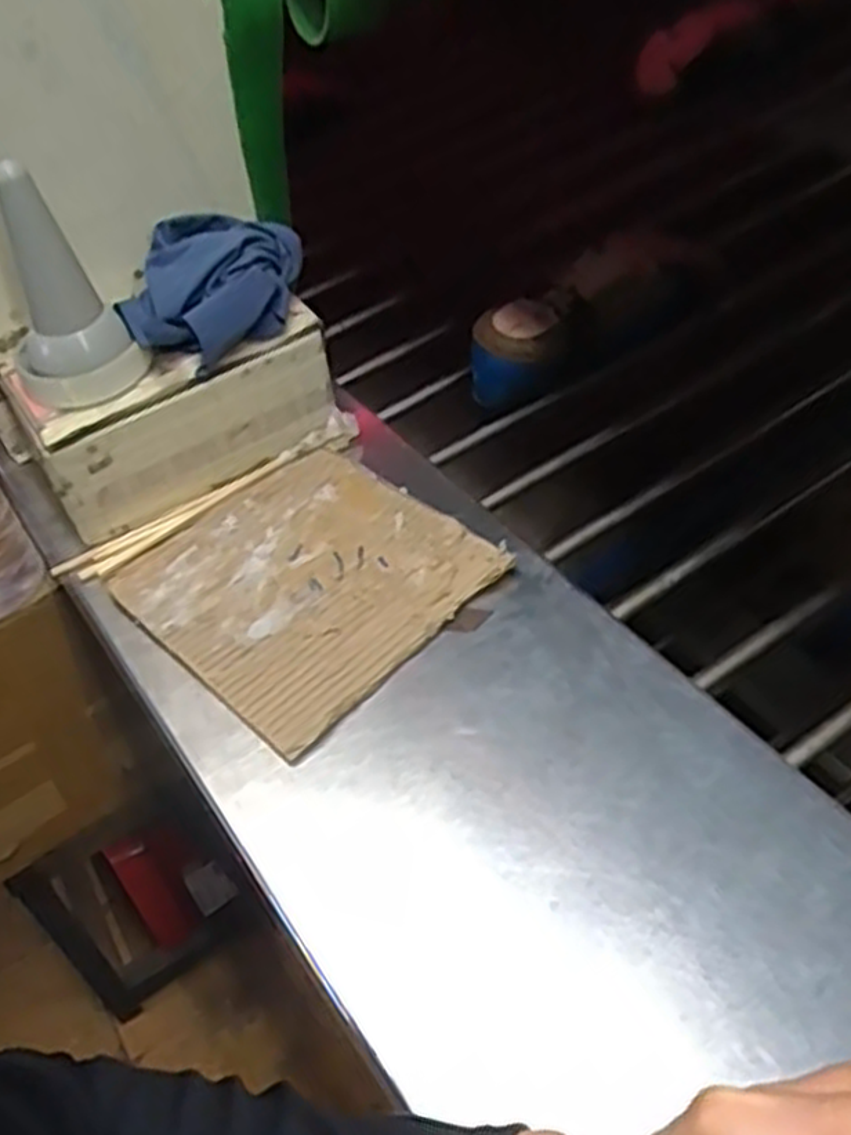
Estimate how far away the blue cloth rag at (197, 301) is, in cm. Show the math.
Endpoints: (116, 305), (289, 305)
Real span ~ 10.9 cm
Span in the image = 289 - 116 = 173 px
Focal length ~ 990 px
Distance = focal length * real span / span in the image = 990 * 10.9 / 173 = 62.4 cm
